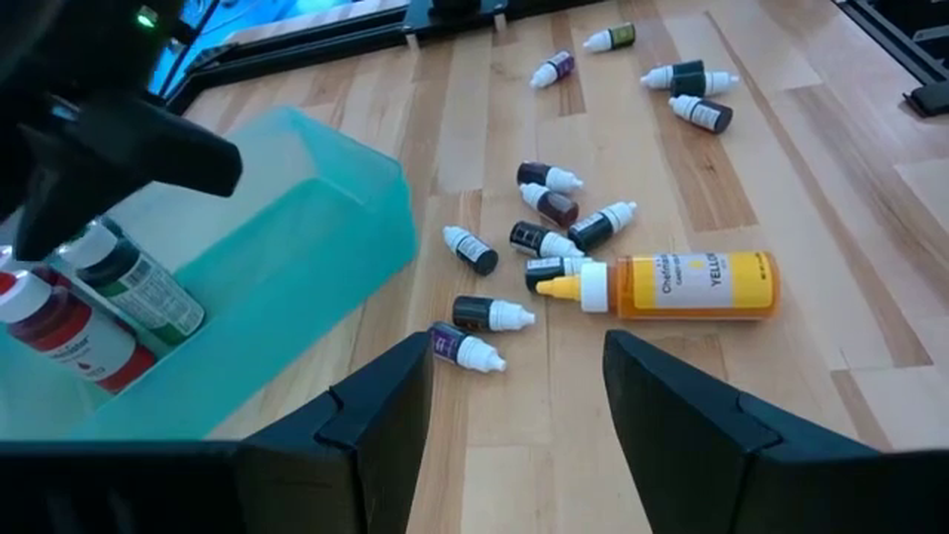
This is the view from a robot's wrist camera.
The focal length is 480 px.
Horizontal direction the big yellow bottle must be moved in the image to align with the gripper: left.
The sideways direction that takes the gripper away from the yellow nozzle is left.
